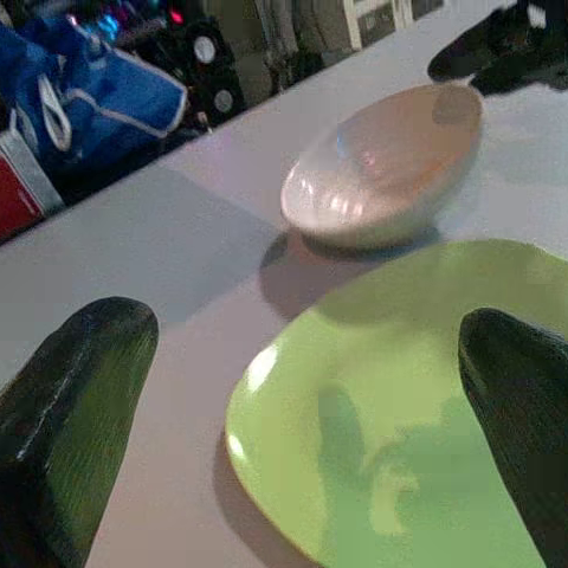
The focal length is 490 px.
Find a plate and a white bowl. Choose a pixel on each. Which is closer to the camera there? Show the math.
Plate: at (354, 438), depth ~ 24.9 cm
White bowl: at (368, 186), depth ~ 42.5 cm
Comparison: 24.9 < 42.5
Answer: plate
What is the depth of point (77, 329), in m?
0.08
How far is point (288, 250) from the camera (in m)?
0.42
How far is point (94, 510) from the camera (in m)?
0.07
